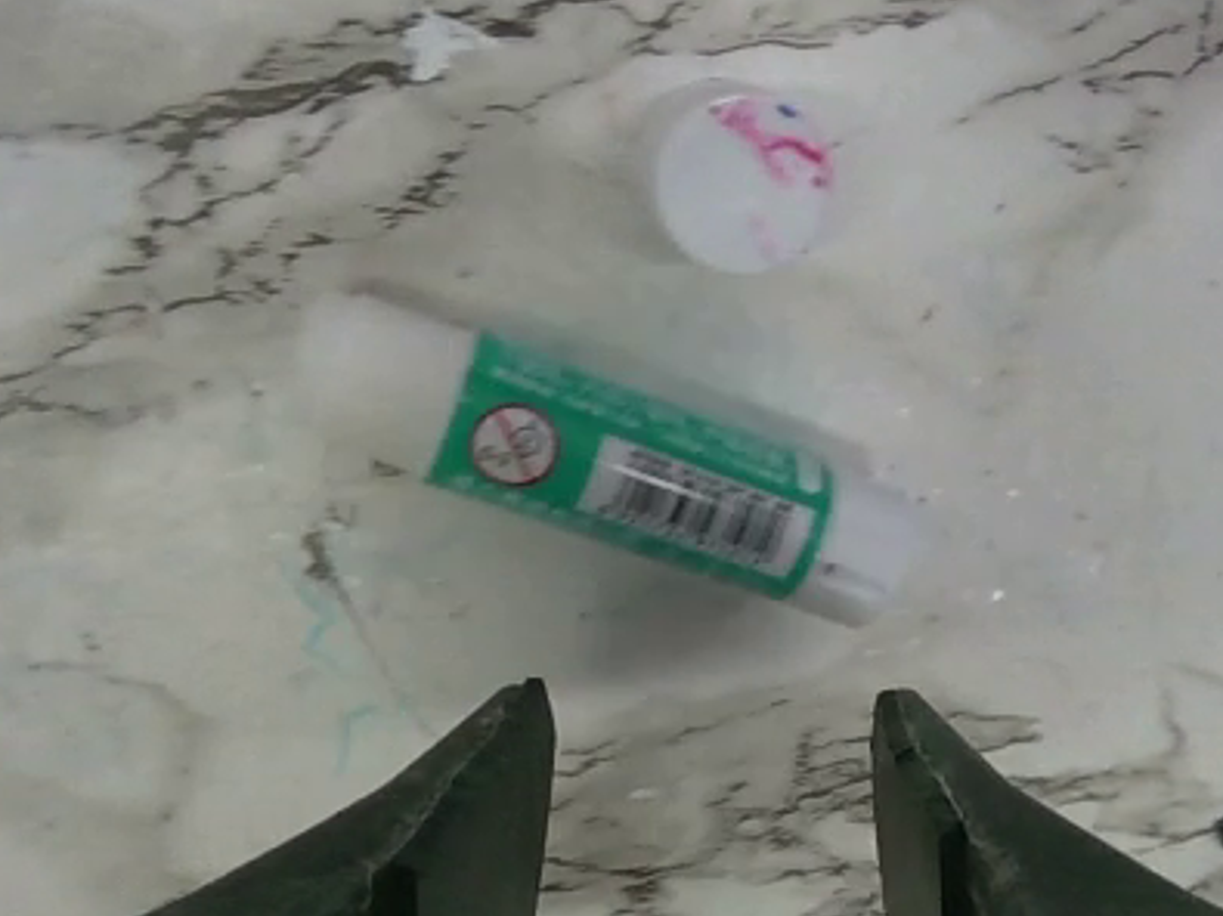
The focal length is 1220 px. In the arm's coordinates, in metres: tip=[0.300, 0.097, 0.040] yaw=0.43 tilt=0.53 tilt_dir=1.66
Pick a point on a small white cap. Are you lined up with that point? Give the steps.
Small white cap: pixel (735, 162)
Going straight down, the gripper lands at: (678, 628)
Gap right in the picture ~ 0.005 m
Gap up in the picture ~ 0.065 m
Picture right, in the arm's axes = (cos(yaw), sin(yaw)) = (cos(0.43), sin(0.43)) = (0.909, 0.417)
Picture up, in the arm's axes = (-sin(yaw), cos(yaw)) = (-0.417, 0.909)
Move = gap right * picture right + gap up * picture up = 0.005 * (0.909, 0.417) + 0.065 * (-0.417, 0.909) = (-0.023, 0.061) m
New position = tip + move = (0.300, 0.097) + (-0.023, 0.061) = (0.277, 0.158) m
Length of the move = sqrt((-0.023)**2 + 0.061**2) = 0.065 m
Lined up (within 0.02 m)? 0.065 >= 0.02, so no
